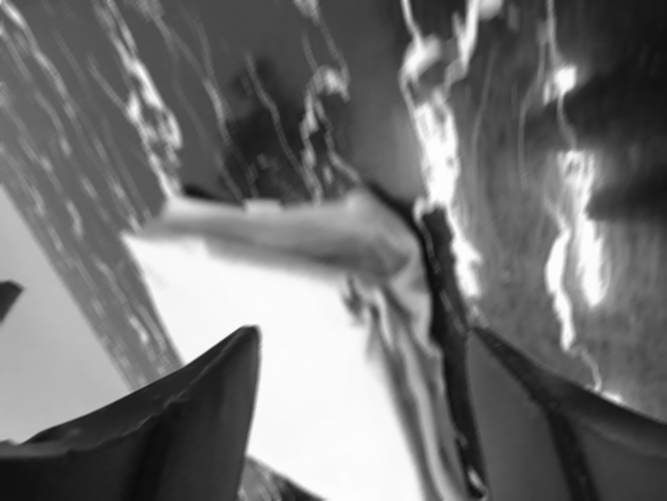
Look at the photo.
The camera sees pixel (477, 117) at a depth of 161 millimetres.
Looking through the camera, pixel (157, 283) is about 360 millimetres away.
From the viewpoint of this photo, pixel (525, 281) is 179 millimetres away.
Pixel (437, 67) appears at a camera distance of 163 millimetres.
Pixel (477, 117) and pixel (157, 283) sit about 268 millimetres from each other.
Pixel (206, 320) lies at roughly 345 millimetres from the camera.
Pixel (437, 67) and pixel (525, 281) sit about 80 millimetres from each other.
